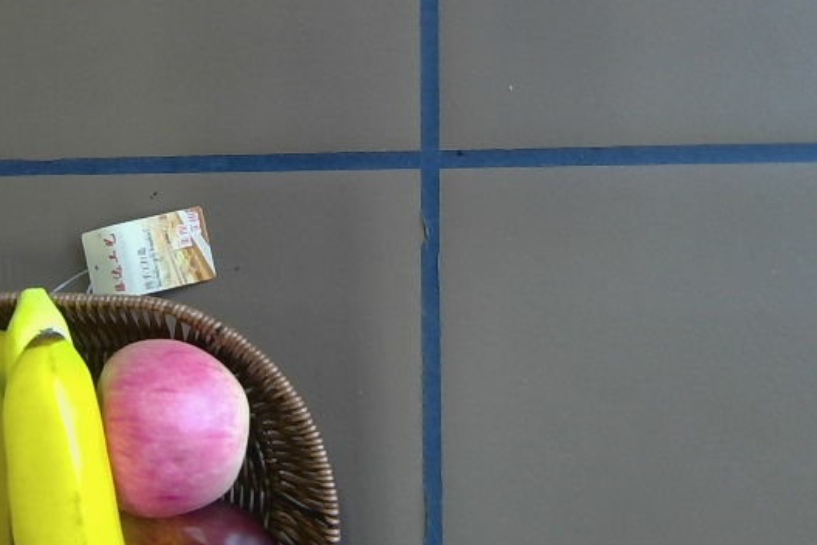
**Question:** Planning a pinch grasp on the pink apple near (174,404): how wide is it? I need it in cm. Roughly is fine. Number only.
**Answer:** 7

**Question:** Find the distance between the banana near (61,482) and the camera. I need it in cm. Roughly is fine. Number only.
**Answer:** 29

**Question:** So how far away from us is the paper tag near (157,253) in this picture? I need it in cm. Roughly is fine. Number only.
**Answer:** 40

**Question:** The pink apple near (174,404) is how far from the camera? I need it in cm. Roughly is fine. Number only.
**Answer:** 32

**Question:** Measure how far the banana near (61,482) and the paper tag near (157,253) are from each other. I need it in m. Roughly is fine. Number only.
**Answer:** 0.14

